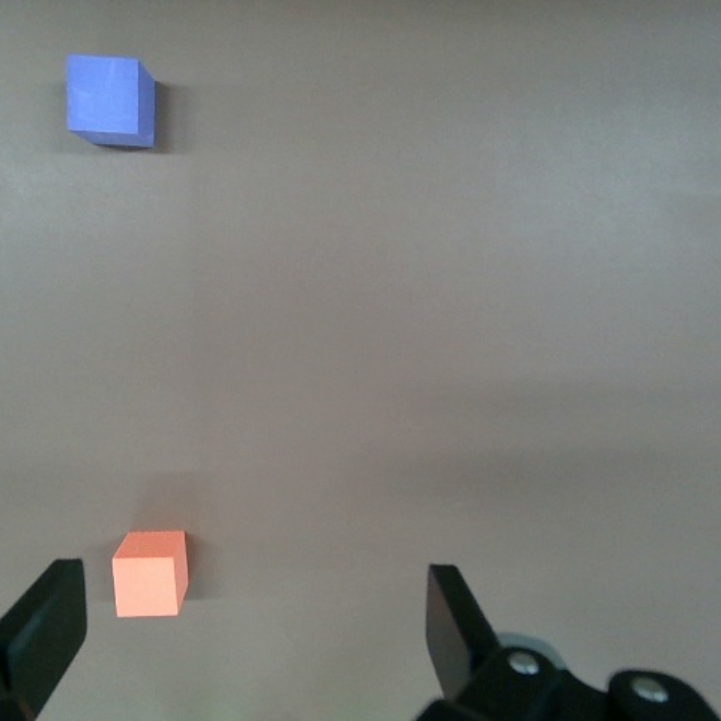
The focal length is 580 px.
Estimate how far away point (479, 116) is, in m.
0.552
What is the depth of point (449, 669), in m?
0.129
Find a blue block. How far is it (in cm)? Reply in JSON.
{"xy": [110, 90], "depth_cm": 48.3}
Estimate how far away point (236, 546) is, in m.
0.624
